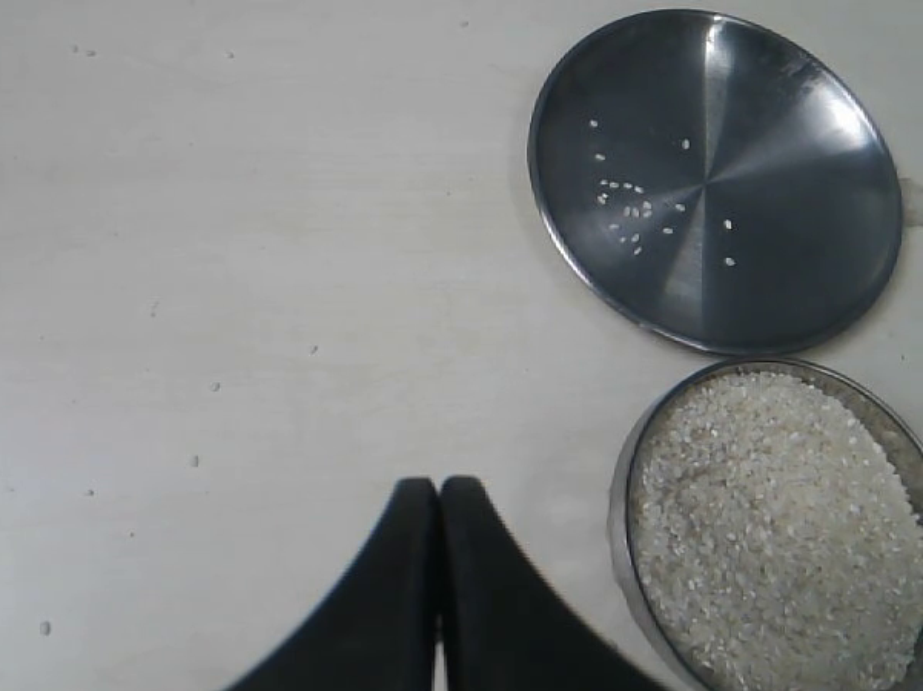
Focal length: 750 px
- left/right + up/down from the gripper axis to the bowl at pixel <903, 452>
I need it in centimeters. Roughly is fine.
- 20 centimeters to the right / 9 centimeters down
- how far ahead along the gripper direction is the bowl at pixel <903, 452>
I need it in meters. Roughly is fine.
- 0.18 meters
